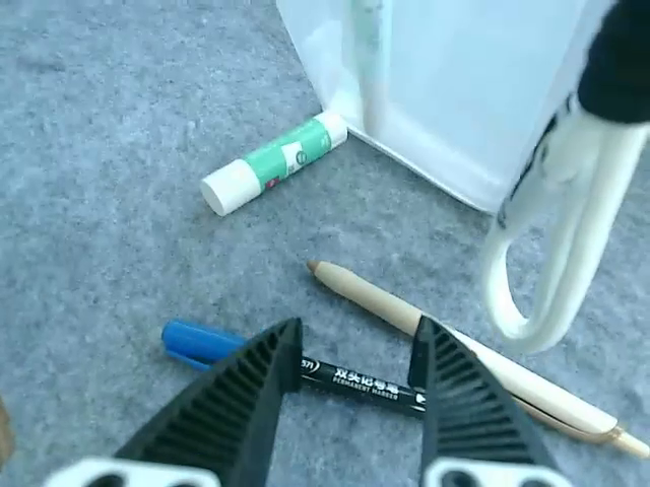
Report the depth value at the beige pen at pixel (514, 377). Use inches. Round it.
About 7 in

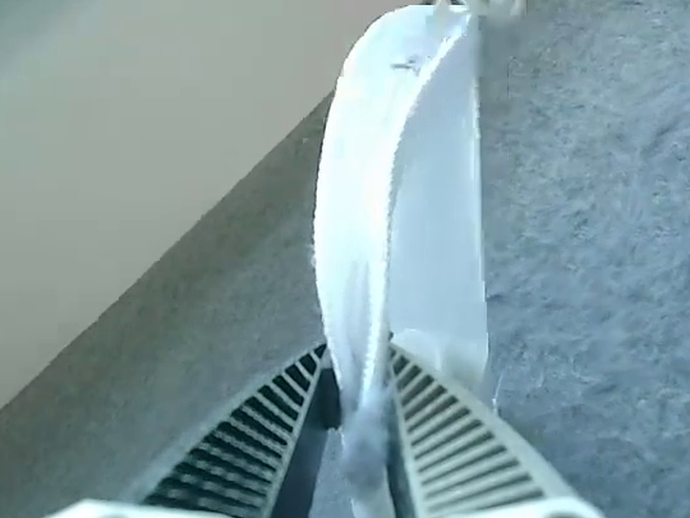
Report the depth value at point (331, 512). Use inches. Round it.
About 13 in

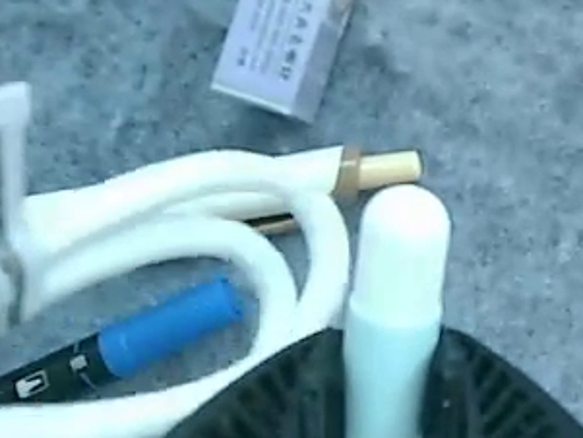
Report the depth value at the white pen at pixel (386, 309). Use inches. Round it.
About 5 in

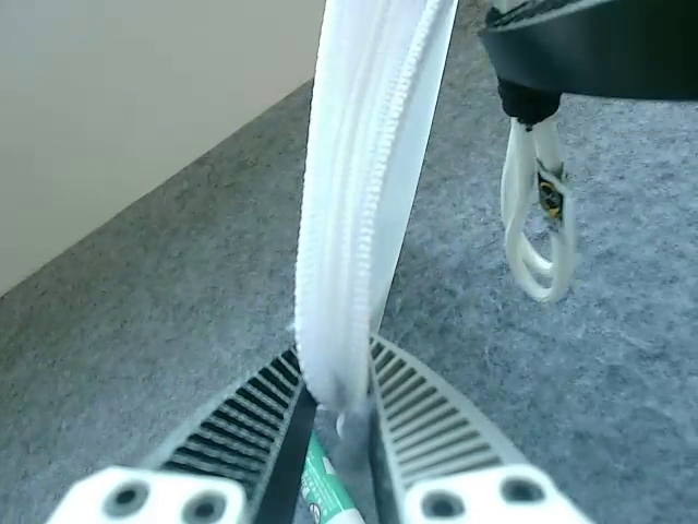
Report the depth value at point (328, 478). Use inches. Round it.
About 9 in

